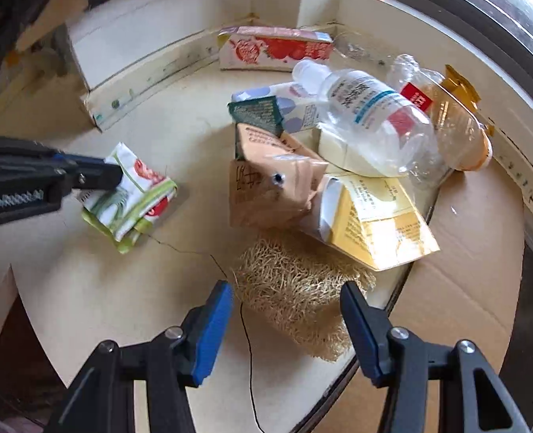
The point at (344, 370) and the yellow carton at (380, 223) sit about 0.11 metres from each other.
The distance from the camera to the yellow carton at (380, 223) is 0.17 metres.
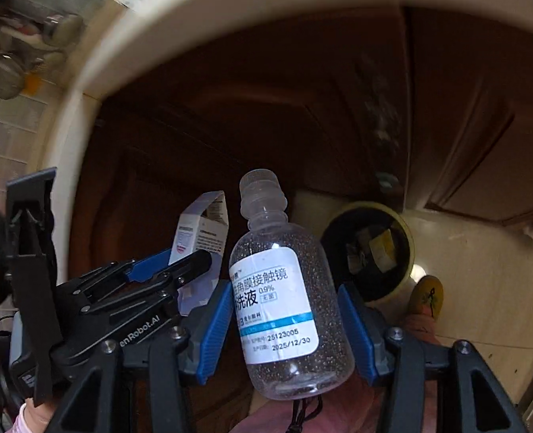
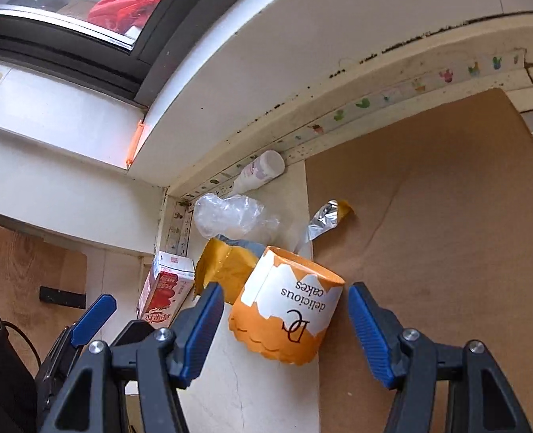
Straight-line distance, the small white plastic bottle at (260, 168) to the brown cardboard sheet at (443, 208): 0.14 metres.
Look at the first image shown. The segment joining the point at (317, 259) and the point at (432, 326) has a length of 0.13 metres.
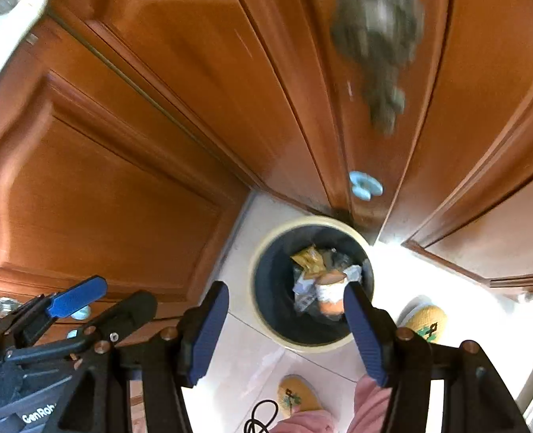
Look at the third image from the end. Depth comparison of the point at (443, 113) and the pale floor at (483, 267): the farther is the pale floor at (483, 267).
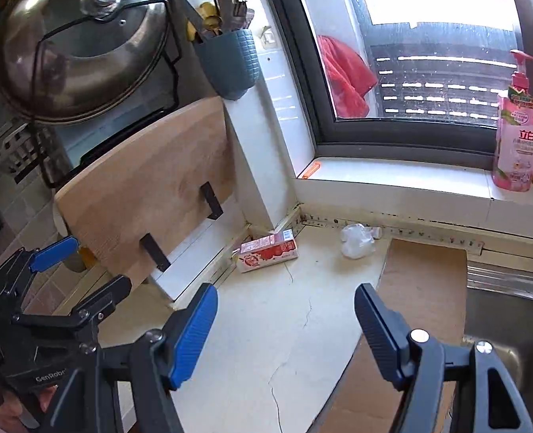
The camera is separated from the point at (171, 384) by 0.06 metres.
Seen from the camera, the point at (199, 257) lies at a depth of 0.51 metres.
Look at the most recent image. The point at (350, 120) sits 0.54 metres from the camera.
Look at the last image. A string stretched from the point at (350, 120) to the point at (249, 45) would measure 0.32 metres.
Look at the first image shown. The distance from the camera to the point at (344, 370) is 0.14 metres.
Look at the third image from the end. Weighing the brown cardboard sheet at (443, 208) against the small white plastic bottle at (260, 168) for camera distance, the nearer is the brown cardboard sheet.
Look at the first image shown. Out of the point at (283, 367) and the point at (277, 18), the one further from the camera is the point at (277, 18).
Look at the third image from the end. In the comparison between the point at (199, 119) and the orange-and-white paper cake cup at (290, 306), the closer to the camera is the orange-and-white paper cake cup at (290, 306).
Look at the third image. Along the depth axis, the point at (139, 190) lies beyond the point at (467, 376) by 0.28 metres.
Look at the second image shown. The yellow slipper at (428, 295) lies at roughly 0.52 metres from the camera.
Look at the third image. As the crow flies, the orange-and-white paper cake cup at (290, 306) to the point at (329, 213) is 0.07 metres.
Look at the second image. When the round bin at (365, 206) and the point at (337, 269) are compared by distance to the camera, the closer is the round bin at (365, 206).
